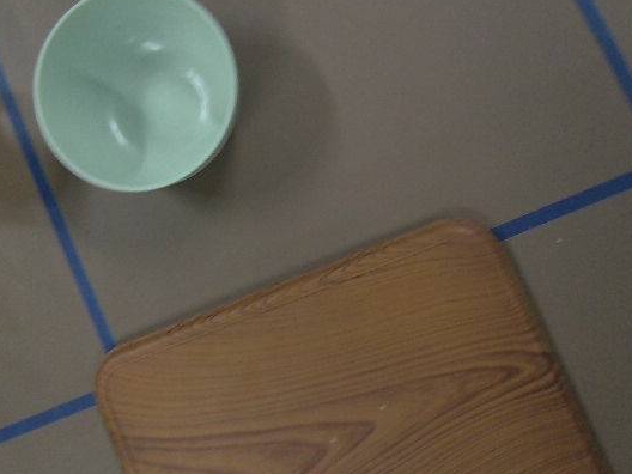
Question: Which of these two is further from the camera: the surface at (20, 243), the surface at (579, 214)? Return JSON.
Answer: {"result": "surface at (20, 243)"}

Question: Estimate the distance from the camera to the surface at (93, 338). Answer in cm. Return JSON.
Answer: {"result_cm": 40.8}

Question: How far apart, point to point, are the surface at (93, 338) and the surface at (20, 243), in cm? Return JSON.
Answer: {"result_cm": 9.3}

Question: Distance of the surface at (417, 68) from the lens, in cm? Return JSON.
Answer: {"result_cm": 37.7}

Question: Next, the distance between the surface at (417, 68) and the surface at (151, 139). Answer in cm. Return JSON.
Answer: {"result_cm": 19.4}

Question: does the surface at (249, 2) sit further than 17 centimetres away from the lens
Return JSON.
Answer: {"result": true}

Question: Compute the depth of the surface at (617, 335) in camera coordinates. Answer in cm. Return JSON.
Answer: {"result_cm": 35.7}

